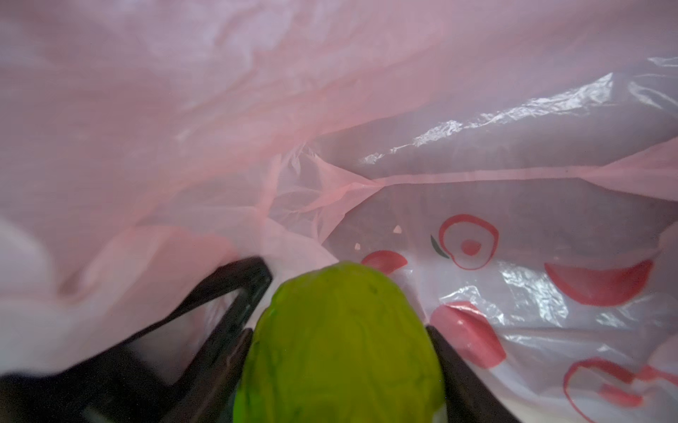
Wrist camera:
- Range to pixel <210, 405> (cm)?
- 6.2 centimetres
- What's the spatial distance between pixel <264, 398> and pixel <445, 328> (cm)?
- 18.5 centimetres
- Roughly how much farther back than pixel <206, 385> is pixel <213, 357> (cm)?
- 4.8 centimetres
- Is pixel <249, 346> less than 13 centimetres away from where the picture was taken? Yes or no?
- yes
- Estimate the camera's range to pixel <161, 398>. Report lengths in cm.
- 10.0 centimetres
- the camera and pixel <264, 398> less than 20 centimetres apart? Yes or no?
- yes
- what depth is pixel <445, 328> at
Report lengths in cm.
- 20.4 centimetres
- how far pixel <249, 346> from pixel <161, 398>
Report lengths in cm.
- 5.5 centimetres
